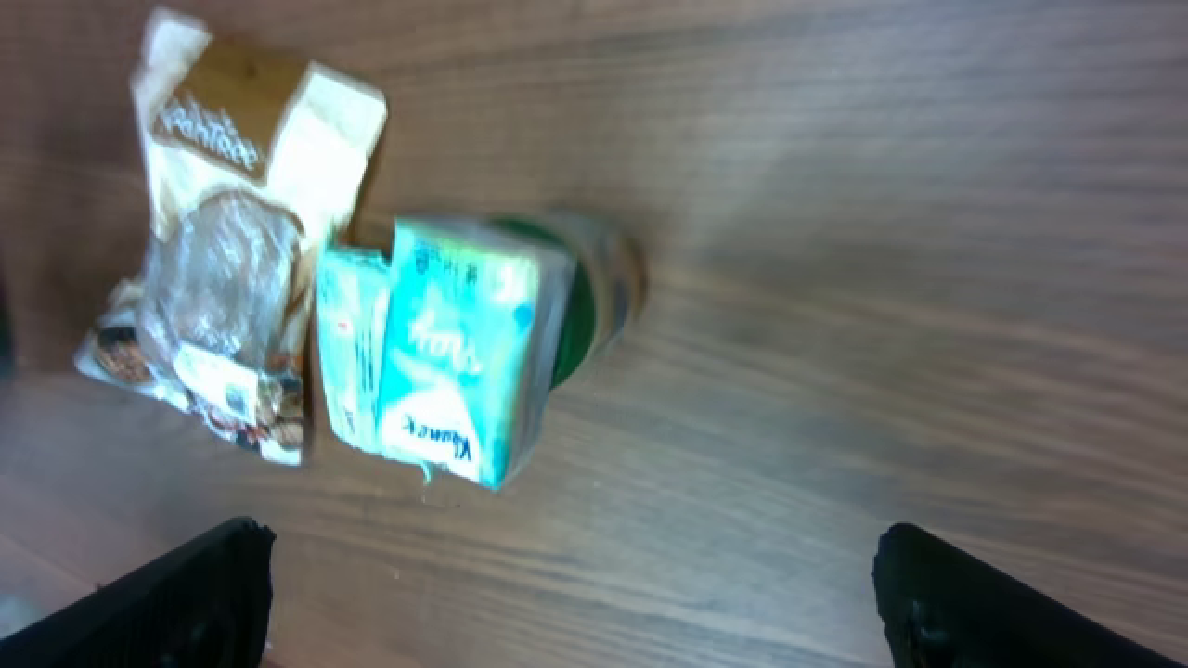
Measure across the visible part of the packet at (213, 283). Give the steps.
True size ≈ 21.5 cm
Edge pixels: (182, 410), (270, 53)
Apparent size = √((270 − 182)² + (410 − 53)²) = 368 px
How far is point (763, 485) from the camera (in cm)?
27.0
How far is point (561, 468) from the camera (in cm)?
30.8
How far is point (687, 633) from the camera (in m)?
0.302
